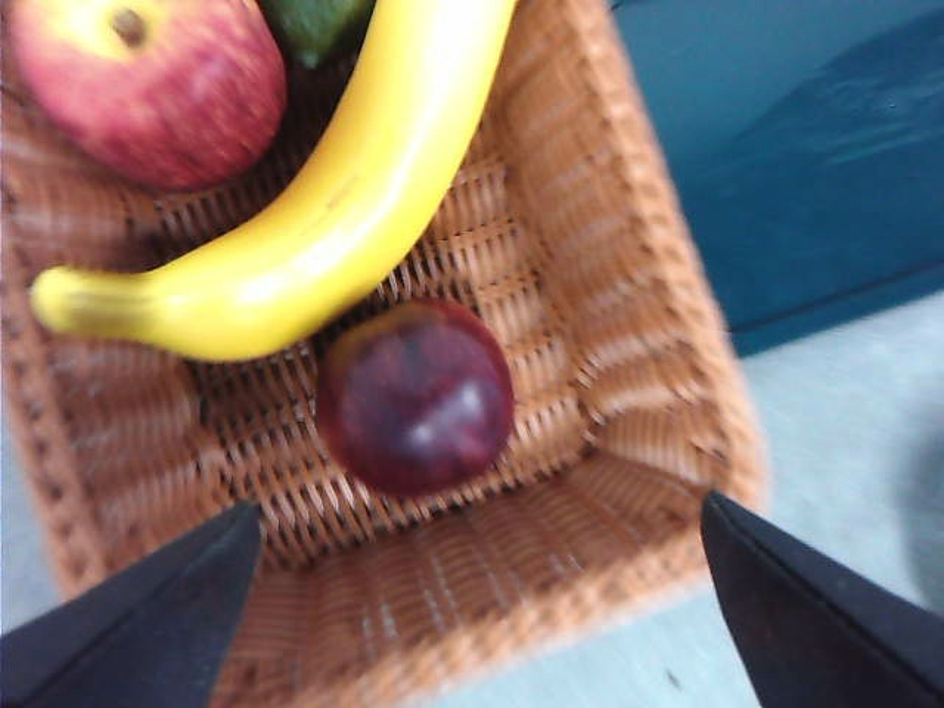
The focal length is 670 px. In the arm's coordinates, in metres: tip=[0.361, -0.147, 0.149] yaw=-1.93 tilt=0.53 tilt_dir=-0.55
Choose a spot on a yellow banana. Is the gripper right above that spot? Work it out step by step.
Yellow banana: pixel (254, 291)
Going straight down, the gripper lands at: (460, 498)
Gap right in the image ≈ -0.059 m
Gap up in the image ≈ 0.058 m
Image right, in the arm's axes = (cos(yaw), sin(yaw)) = (cos(-1.93), sin(-1.93)) = (-0.352, -0.936)
Image up, in the arm's axes = (-sin(yaw), cos(yaw)) = (0.936, -0.352)
Move = gap right * image right + gap up * image up = -0.059 * (-0.352, -0.936) + 0.058 * (0.936, -0.352) = (0.075, 0.035) m
New position = tip + move = (0.361, -0.147) + (0.075, 0.035) = (0.436, -0.112) m
Length of the move = sqrt(0.075^2 + 0.035^2) = 0.083 m
Lined up (within 0.02 m)? 0.083 >= 0.02, so no
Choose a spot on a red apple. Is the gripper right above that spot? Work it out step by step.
Red apple: pixel (165, 87)
Going straight down, the gripper lands at: (460, 498)
Gap right in the image ≈ -0.080 m
Gap up in the image ≈ 0.108 m
Image right, in the arm's axes = (cos(yaw), sin(yaw)) = (cos(-1.93), sin(-1.93)) = (-0.352, -0.936)
Image up, in the arm's axes = (-sin(yaw), cos(yaw)) = (0.936, -0.352)
Move = gap right * image right + gap up * image up = -0.080 * (-0.352, -0.936) + 0.108 * (0.936, -0.352) = (0.129, 0.037) m
New position = tip + move = (0.361, -0.147) + (0.129, 0.037) = (0.490, -0.110) m
Length of the move = sqrt(0.129^2 + 0.037^2) = 0.134 m
Lined up (within 0.02 m)? 0.134 >= 0.02, so no
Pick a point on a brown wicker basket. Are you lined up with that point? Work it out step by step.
Brown wicker basket: pixel (385, 598)
Going straight down, the gripper lands at: (460, 498)
Gap right in the image ≈ -0.022 m
Gap up in the image ≈ -0.031 m
Image right, in the arm's axes = (cos(yaw), sin(yaw)) = (cos(-1.93), sin(-1.93)) = (-0.352, -0.936)
Image up, in the arm's axes = (-sin(yaw), cos(yaw)) = (0.936, -0.352)
Move = gap right * image right + gap up * image up = -0.022 * (-0.352, -0.936) + (-0.031) * (0.936, -0.352) = (-0.021, 0.032) m
New position = tip + move = (0.361, -0.147) + (-0.021, 0.032) = (0.340, -0.115) m
Length of the move = sqrt((-0.021)^2 + 0.032^2) = 0.038 m
Lined up (within 0.02 m)? 0.038 >= 0.02, so no
